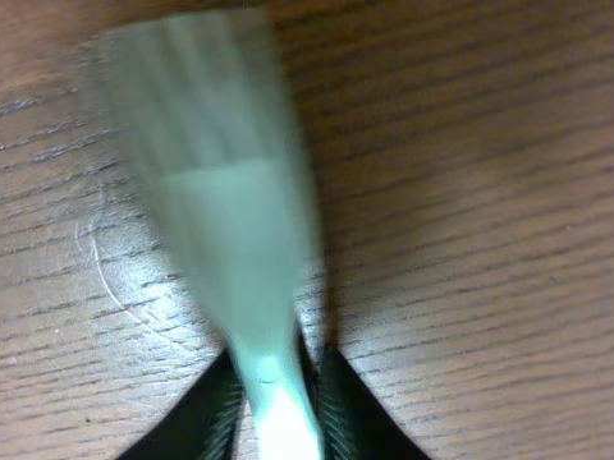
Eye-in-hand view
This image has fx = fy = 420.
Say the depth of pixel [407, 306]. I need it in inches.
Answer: 3.4 in
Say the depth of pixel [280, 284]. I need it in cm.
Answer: 8.2 cm
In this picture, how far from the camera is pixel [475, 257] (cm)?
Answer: 8.3 cm
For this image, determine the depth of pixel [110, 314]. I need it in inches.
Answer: 3.4 in
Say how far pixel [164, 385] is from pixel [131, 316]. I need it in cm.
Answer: 2.1 cm
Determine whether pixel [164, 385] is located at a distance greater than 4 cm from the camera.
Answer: yep
